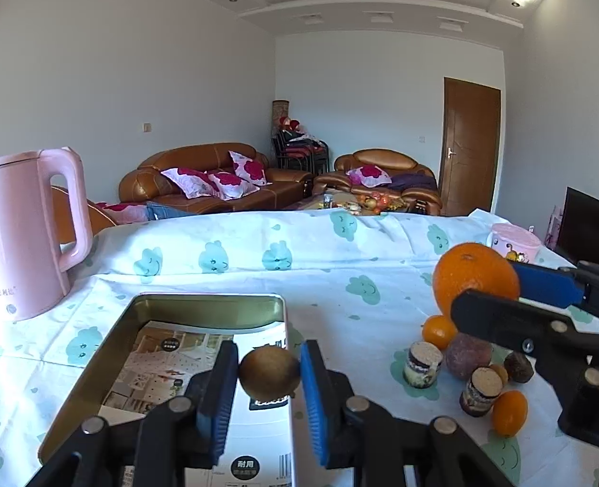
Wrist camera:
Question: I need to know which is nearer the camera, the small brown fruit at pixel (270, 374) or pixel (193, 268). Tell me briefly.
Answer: Closer: the small brown fruit at pixel (270, 374)

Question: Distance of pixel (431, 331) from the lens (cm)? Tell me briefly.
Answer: It's roughly 26.4 centimetres from the lens.

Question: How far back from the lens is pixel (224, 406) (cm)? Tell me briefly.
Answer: It's roughly 7.9 centimetres from the lens.

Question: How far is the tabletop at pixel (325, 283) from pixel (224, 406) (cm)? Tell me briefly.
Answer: It comes to 31.5 centimetres.

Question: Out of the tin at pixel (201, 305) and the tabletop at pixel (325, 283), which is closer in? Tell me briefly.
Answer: It's the tin.

